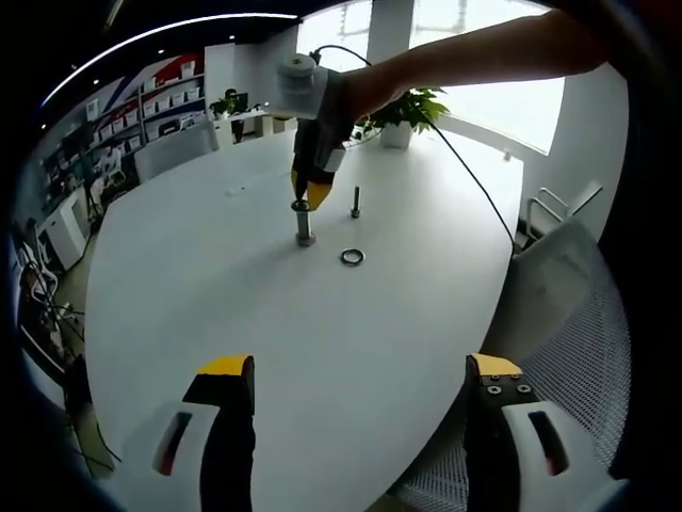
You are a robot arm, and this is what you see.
<question>I want to know how far the white table located at column 193, row 276 is from the camera. Report lengths in cm. No need to be exact. Answer in a sentence.</question>
<answer>The scene depth at the white table located at column 193, row 276 is 28 cm.</answer>
<question>I want to know how far the point at column 252, row 277 is from the camera. Report lengths in cm. No need to be exact. Answer in a sentence.</question>
<answer>The scene depth at the point at column 252, row 277 is 29 cm.</answer>
<question>I want to know how far the loose washer located at column 352, row 257 is from the camera. Report lengths in cm. No need to be exact. Answer in a sentence.</question>
<answer>The scene depth at the loose washer located at column 352, row 257 is 33 cm.</answer>
<question>I want to know how far the point at column 191, row 114 is from the camera. Report lengths in cm. No need to be exact. Answer in a sentence.</question>
<answer>The scene depth at the point at column 191, row 114 is 232 cm.</answer>
<question>I want to know how far the large bolt located at column 305, row 230 is from the camera. Report lengths in cm. No need to be exact. Answer in a sentence.</question>
<answer>The scene depth at the large bolt located at column 305, row 230 is 33 cm.</answer>
<question>I want to know how far the point at column 408, row 318 is from the camera. Report lengths in cm. No need to be exact. Answer in a sentence.</question>
<answer>The scene depth at the point at column 408, row 318 is 26 cm.</answer>
